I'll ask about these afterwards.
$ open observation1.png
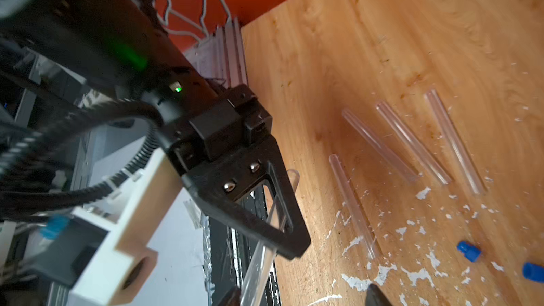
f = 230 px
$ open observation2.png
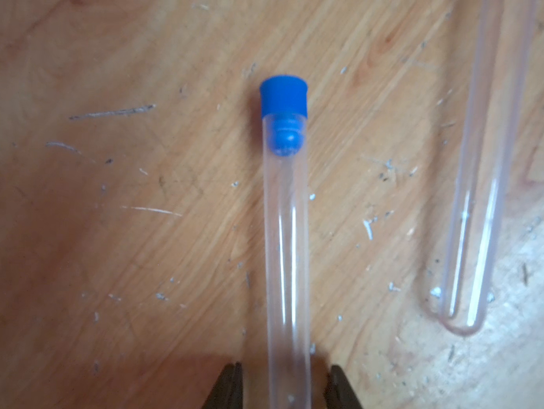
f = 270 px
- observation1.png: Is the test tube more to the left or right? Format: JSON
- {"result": "right"}
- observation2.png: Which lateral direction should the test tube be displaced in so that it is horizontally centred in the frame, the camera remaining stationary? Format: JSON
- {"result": "left"}
